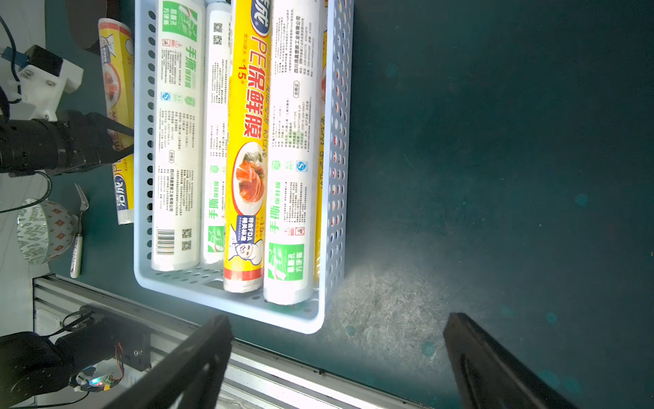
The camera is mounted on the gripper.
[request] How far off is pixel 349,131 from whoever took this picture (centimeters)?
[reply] 27.0 centimeters.
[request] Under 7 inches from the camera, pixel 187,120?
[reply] Nope
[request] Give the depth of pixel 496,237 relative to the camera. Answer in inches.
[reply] I'd say 8.8 inches.
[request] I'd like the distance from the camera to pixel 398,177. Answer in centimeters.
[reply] Looks like 25.3 centimeters.
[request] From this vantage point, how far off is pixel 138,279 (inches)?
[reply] Depth: 10.8 inches.
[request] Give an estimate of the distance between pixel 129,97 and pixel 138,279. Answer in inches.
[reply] roughly 10.0 inches
